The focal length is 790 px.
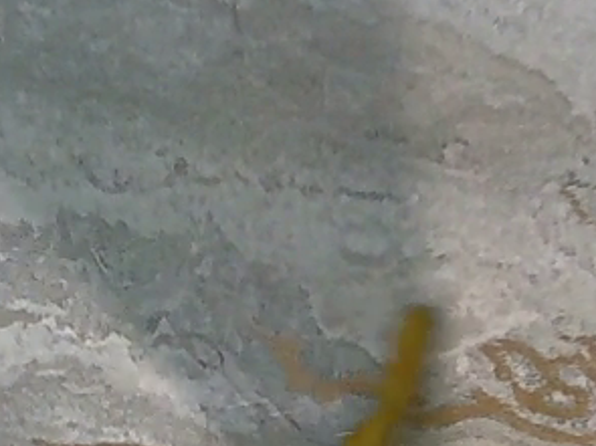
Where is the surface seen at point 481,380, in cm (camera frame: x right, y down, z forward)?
(2.1, 1.8, 8.9)

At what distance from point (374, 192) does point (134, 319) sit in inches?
1.48

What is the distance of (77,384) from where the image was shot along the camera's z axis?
11.1 cm

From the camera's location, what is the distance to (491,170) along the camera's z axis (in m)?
0.09

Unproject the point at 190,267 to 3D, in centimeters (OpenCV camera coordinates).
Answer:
(-1.4, 0.6, 10.2)

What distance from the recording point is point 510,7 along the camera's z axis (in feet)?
0.28

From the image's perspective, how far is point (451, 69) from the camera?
87mm

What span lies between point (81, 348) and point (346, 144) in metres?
0.05

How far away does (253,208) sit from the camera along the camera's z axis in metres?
0.10

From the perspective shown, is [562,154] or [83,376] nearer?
[562,154]

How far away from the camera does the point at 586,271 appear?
8.4cm

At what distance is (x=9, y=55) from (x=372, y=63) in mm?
51

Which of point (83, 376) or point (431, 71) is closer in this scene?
point (431, 71)

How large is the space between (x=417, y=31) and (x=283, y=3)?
1.6cm

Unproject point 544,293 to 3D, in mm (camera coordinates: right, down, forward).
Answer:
(27, 8, 86)

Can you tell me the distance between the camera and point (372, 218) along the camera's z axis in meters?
0.09

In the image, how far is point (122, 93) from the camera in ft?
0.34

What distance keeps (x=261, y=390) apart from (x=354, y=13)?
47 millimetres

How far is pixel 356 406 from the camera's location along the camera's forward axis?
95mm
